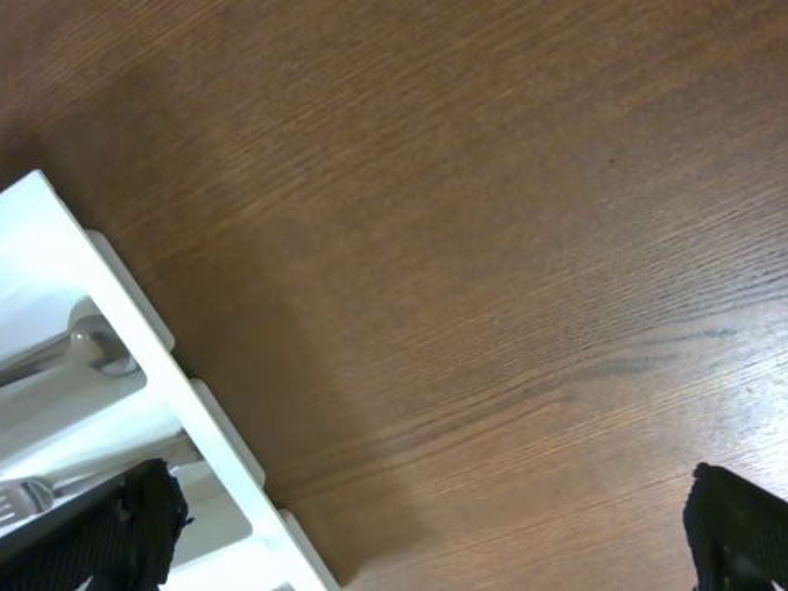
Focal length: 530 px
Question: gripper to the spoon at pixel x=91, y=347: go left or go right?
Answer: Left

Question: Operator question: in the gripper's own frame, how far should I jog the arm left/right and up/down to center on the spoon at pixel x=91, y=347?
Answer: 0.206 meters left, then 0.091 meters down

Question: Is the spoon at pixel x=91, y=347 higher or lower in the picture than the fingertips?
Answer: Higher

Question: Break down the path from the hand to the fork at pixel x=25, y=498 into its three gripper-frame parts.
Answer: 0.258 meters left, then 0.186 meters down, then 0.177 meters forward

